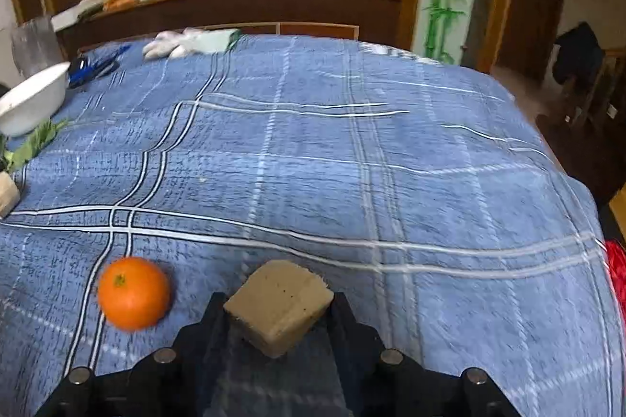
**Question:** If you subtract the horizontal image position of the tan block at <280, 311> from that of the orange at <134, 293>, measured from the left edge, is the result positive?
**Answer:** no

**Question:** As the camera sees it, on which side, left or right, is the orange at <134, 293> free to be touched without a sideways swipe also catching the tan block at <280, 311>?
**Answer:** left

